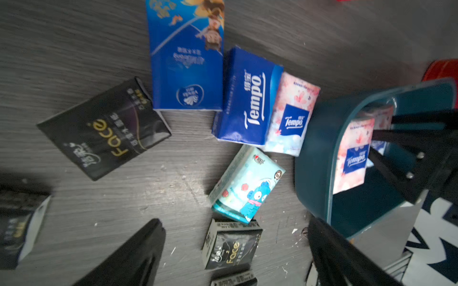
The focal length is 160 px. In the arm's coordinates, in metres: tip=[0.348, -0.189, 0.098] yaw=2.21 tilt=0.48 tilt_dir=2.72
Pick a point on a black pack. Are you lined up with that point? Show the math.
Black pack: pixel (231, 244)
Spot straight below the gripper: (200, 171)
Gap right in the picture ~ 0.027 m
Gap up in the picture ~ -0.077 m
Picture right, in the arm's axes = (cos(yaw), sin(yaw)) = (cos(2.21), sin(2.21)) = (-0.597, 0.803)
Picture up, in the arm's axes = (-sin(yaw), cos(yaw)) = (-0.803, -0.597)
Move = gap right * picture right + gap up * picture up = 0.027 * (-0.597, 0.803) + (-0.077) * (-0.803, -0.597) = (0.046, 0.068) m
Goal = tip + move = (0.348, -0.189) + (0.046, 0.068) = (0.394, -0.121) m
Distance to move = sqrt(0.046**2 + 0.068**2) = 0.082 m
Lined up (within 0.02 m)? 0.082 >= 0.02, so no
